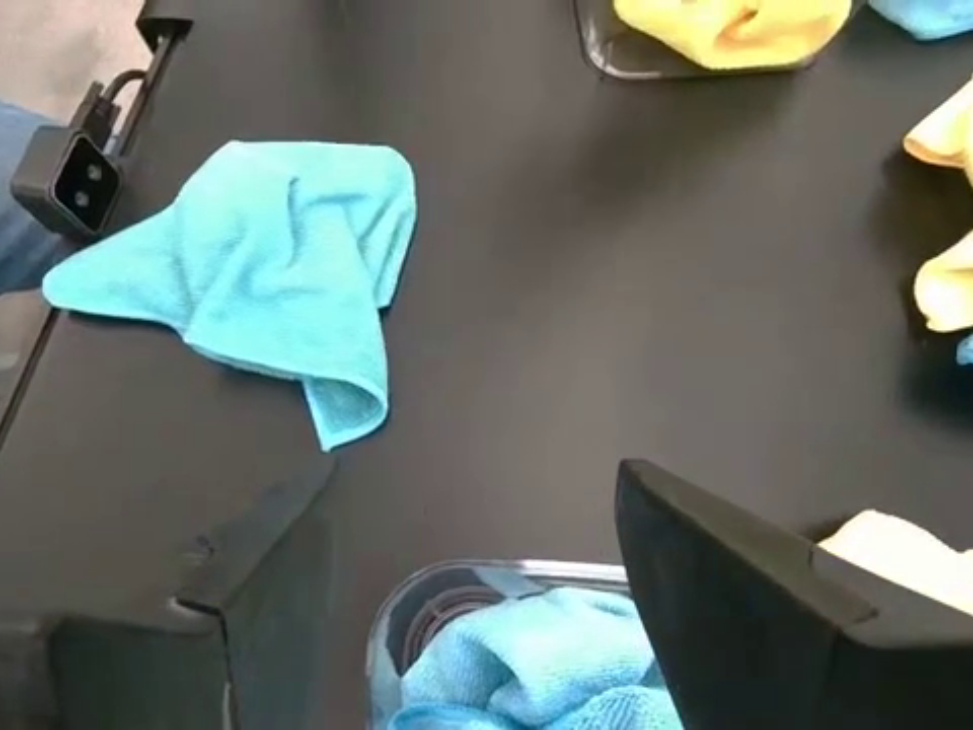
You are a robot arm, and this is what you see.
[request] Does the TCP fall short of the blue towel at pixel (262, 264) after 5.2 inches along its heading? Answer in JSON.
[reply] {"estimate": true}
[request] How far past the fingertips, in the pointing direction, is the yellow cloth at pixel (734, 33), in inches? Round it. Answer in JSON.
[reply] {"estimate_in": 12}
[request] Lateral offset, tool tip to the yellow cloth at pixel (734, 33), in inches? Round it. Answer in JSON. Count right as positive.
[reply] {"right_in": 6}
